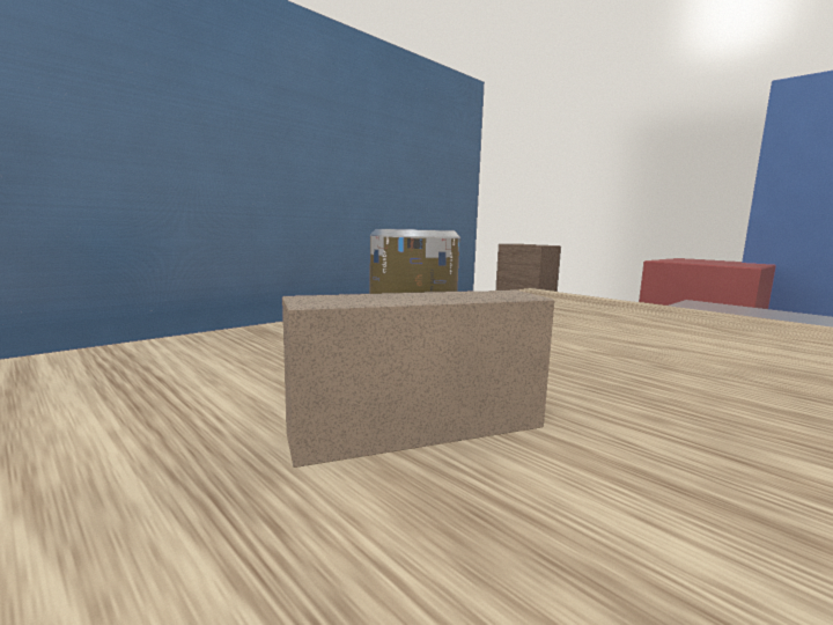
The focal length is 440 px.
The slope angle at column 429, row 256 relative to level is 90 deg.
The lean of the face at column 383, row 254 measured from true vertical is 0 deg.
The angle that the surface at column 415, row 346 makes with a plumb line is 0 deg.
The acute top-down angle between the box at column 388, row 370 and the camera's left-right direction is 21 deg.
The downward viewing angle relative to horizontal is 11 deg.
